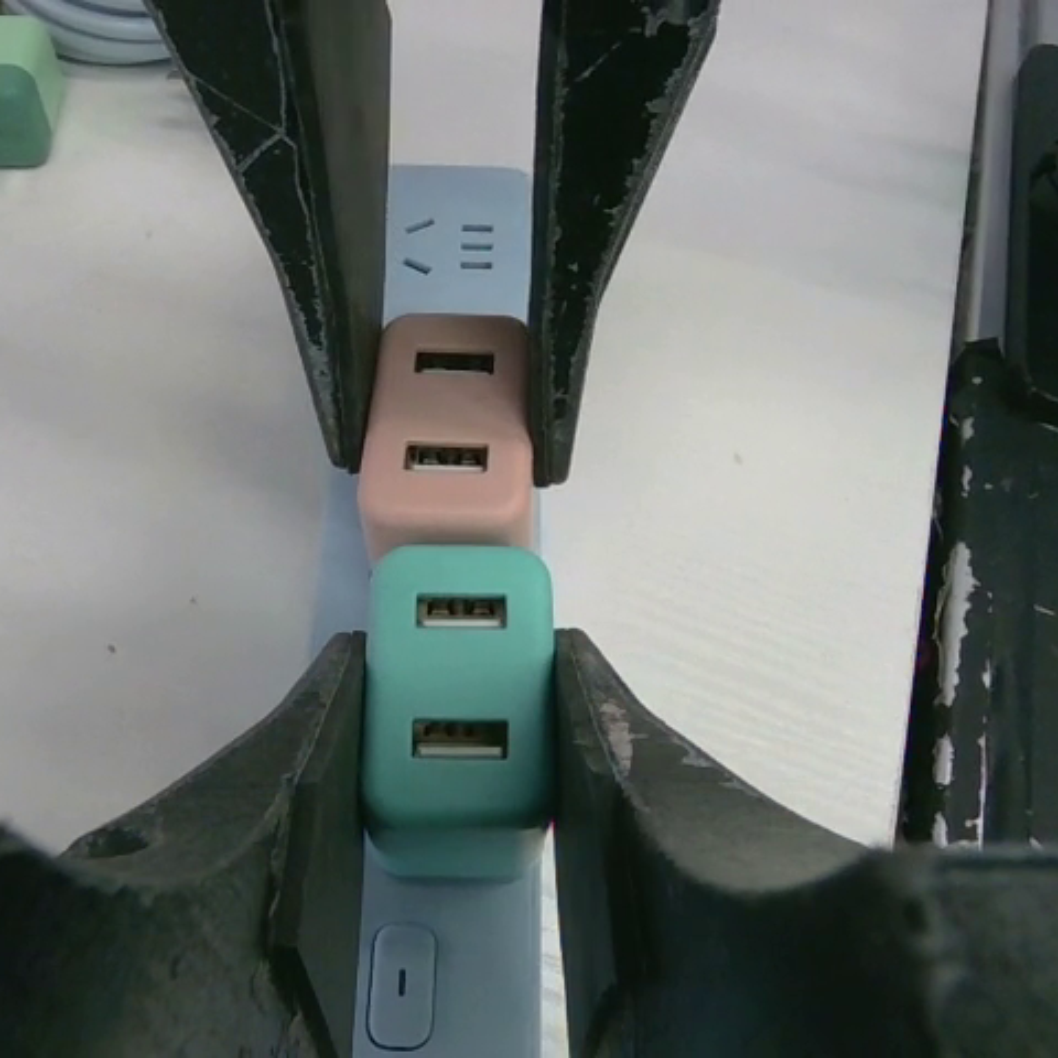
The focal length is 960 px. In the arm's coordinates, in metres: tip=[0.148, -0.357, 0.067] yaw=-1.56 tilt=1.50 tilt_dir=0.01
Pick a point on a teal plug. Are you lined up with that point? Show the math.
Teal plug: pixel (459, 644)
Where the gripper would land, going straight down: (465, 651)
Gap right in the picture ~ -0.002 m
Gap up in the picture ~ -0.010 m
Picture right, in the arm's axes = (cos(yaw), sin(yaw)) = (cos(-1.56), sin(-1.56)) = (0.011, -1.000)
Picture up, in the arm's axes = (-sin(yaw), cos(yaw)) = (1.000, 0.011)
Move = gap right * picture right + gap up * picture up = -0.002 * (0.011, -1.000) + (-0.010) * (1.000, 0.011) = (-0.010, 0.002) m
Target = tip + move = (0.148, -0.357) + (-0.010, 0.002) = (0.138, -0.355) m
Length of the move = sqrt((-0.010)**2 + 0.002**2) = 0.010 m
Lined up (within 0.02 m)? 0.010 < 0.02, so yes
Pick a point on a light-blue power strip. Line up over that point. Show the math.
Light-blue power strip: pixel (446, 931)
Where the gripper would land, going straight down: (465, 651)
Gap right in the picture ~ -0.002 m
Gap up in the picture ~ -0.037 m
Picture right, in the arm's axes = (cos(yaw), sin(yaw)) = (cos(-1.56), sin(-1.56)) = (0.011, -1.000)
Picture up, in the arm's axes = (-sin(yaw), cos(yaw)) = (1.000, 0.011)
Move = gap right * picture right + gap up * picture up = -0.002 * (0.011, -1.000) + (-0.037) * (1.000, 0.011) = (-0.037, 0.002) m
Target = tip + move = (0.148, -0.357) + (-0.037, 0.002) = (0.111, -0.355) m
Length of the move = sqrt((-0.037)**2 + 0.002**2) = 0.037 m
Lined up already (within 0.02 m)? 0.037 >= 0.02, so no
